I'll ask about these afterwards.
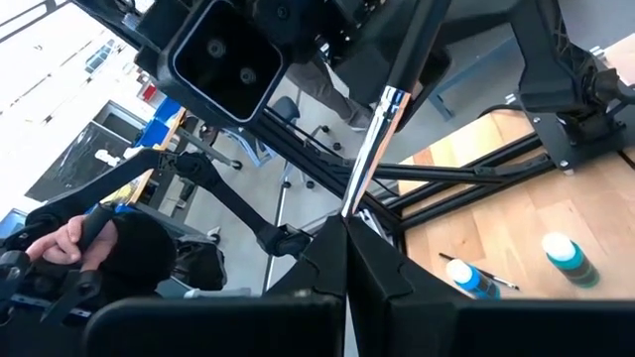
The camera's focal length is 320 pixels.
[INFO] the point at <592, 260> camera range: 41 cm
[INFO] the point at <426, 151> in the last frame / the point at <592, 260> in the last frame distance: 38 cm
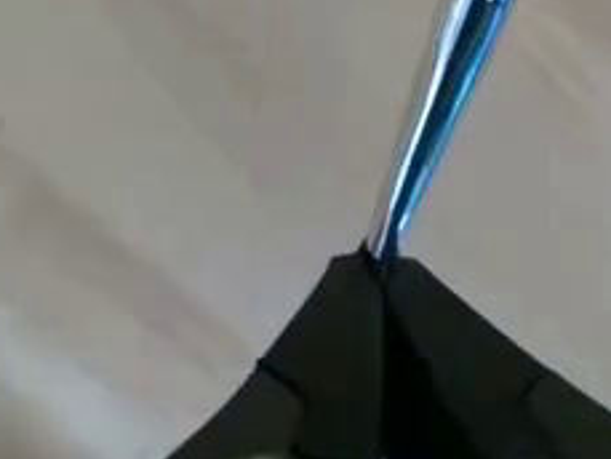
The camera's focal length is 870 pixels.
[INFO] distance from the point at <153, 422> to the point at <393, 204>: 12 cm
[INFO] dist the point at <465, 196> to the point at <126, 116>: 7 cm
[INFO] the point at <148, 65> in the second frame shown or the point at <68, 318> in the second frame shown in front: The point at <148, 65> in the second frame shown
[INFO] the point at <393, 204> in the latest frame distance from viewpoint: 10 cm
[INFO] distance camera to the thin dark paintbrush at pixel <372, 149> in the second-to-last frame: 9 cm
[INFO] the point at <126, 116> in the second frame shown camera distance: 17 cm
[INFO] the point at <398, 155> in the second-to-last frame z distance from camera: 211 cm
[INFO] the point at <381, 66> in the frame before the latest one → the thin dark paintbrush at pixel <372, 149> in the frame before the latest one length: 6 cm
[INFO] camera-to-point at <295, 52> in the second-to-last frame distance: 16 cm
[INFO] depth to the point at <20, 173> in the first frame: 390 cm
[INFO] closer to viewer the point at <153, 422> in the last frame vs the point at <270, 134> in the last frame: The point at <270, 134> in the last frame
